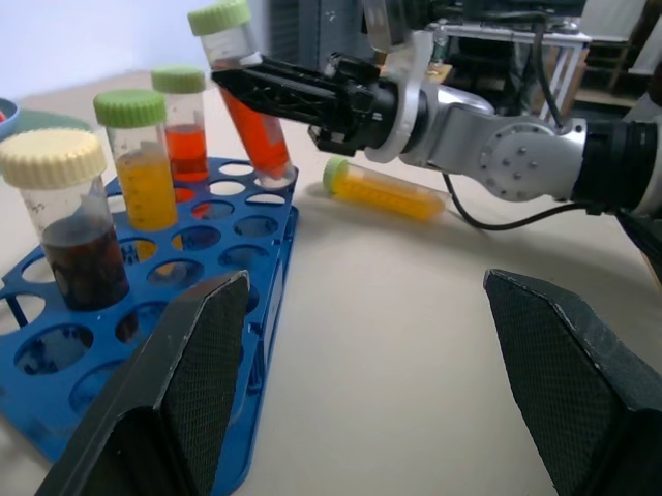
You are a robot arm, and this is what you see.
Input: Give me the depth of the yellow tube at (385,190).
(A) 15in
(B) 8in
Output: (A) 15in
Input: Camera distance of the spot at pixel (21,428)?
(A) 20in
(B) 11in
(C) 6in
Output: (C) 6in
Input: I'd like to know the distance between the spot at pixel (291,317) and the yellow tube at (385,190).
(A) 30in
(B) 7in
(C) 14in
(D) 3in
Output: (B) 7in
Input: Which of the spot at pixel (203,236) or the spot at pixel (133,368) is the shorter distance from the camera?
(A) the spot at pixel (203,236)
(B) the spot at pixel (133,368)
Output: (B) the spot at pixel (133,368)
Input: What distance is the spot at pixel (289,431) from the camera at?
(A) 8in
(B) 11in
Output: (A) 8in
Input: Which of the two, the spot at pixel (190,143) or the spot at pixel (212,259), is further from the camera?
(A) the spot at pixel (212,259)
(B) the spot at pixel (190,143)
Output: (B) the spot at pixel (190,143)
Input: The spot at pixel (291,317) is less than 18in from camera, true?
(A) Yes
(B) No
Output: (A) Yes
